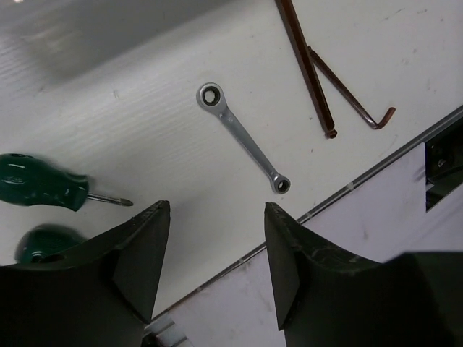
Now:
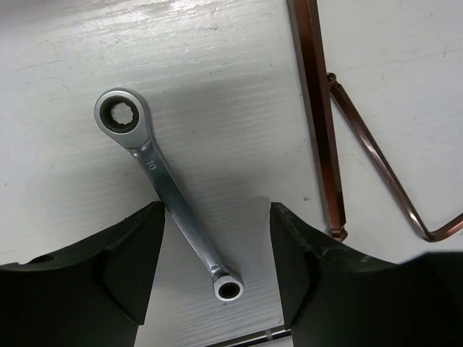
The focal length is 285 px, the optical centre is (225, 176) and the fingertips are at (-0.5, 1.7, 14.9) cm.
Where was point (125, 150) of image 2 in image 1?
[214, 115]
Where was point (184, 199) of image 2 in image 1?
[249, 135]
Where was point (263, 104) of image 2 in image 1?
[279, 69]
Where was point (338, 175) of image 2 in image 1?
[325, 100]
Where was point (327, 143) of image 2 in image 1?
[316, 82]
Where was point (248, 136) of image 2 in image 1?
[274, 89]
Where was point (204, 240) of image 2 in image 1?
[263, 157]
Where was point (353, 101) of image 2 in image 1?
[321, 57]
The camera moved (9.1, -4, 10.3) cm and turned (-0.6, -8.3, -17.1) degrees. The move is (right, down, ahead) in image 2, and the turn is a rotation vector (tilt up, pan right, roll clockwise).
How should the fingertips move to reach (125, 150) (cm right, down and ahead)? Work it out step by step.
Same point in image 1: (214, 115)
Lens distortion: small
Corrected for the turn = (214, 115) rotated by (0.6, 8.3, 17.1) degrees = (274, 117)
Shift in x = 274 - 125 = 149 px
Pixels from centre = 274 - 225 = 49 px
Depth = (focal length · move right - pixels from centre · move ahead) / shift = (285 · 9.1 - 49 · 10.3) / 149 = (2593.5 - 504.7) / 149 = 2088.8 / 149 = 14.0 cm
Right of the camera = (x - centre x) · depth / focal length = (125 - 225) · 14.0 / 285 = -4.9 cm
Down from the camera = (y - centre y) · depth / focal length = (150 - 176) · 14.0 / 285 = -1.3 cm
From the fingertips = (right, down, depth) - fingertips = (-4.9, -1.3, 14.0) - (-0.5, 1.7, 14.9) = (-4.4, -3.0, -0.9) cm
Between the fingers? no
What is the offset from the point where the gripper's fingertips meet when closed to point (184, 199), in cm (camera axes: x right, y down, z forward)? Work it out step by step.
Same point in image 1: (249, 135)
Lens distortion: small
Corrected for the turn = (249, 135) rotated by (0.6, 8.3, 17.1) degrees = (303, 146)
Shift in x = 303 - 184 = 119 px
Pixels from centre = 303 - 225 = 78 px
Depth = (focal length · move right - pixels from centre · move ahead) / shift = (285 · 9.1 - 78 · 10.3) / 119 = (2593.5 - 803.4) / 119 = 1790.1 / 119 = 15.0 cm
Right of the camera = (x - centre x) · depth / focal length = (184 - 225) · 15.0 / 285 = -2.2 cm
Down from the camera = (y - centre y) · depth / focal length = (199 - 176) · 15.0 / 285 = 1.2 cm
From the fingertips = (right, down, depth) - fingertips = (-2.2, 1.2, 15.0) - (-0.5, 1.7, 14.9) = (-1.7, -0.5, 0.1) cm
Between the fingers? yes
